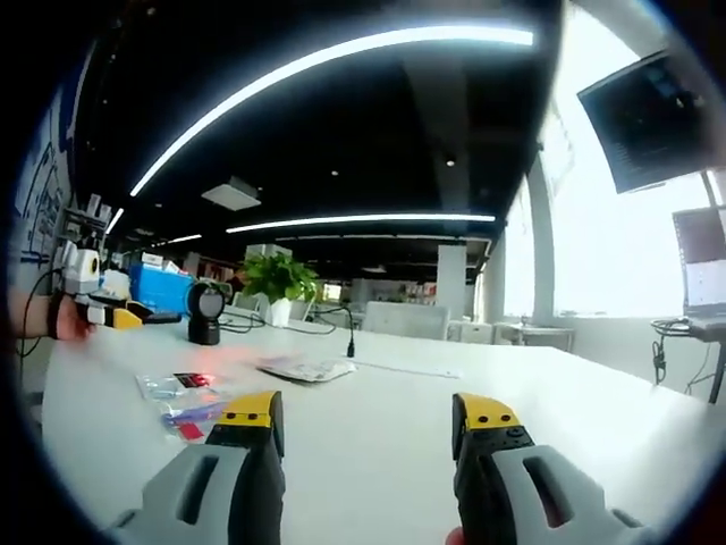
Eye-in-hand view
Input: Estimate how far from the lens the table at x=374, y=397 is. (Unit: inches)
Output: Relative to the camera, the table at x=374, y=397 sits at a depth of 12.3 in.
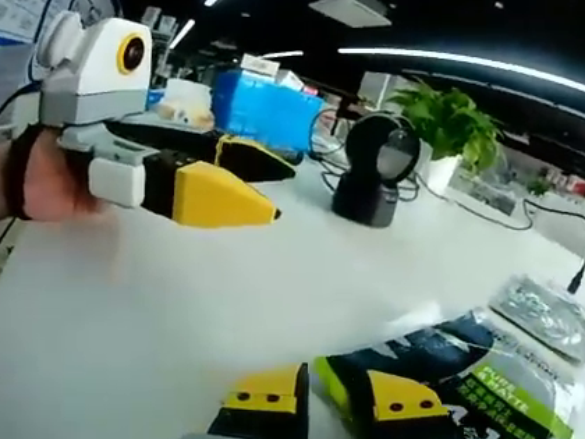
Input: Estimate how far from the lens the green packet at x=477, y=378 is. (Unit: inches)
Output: Relative to the camera, the green packet at x=477, y=378 sits at a depth of 4.6 in.
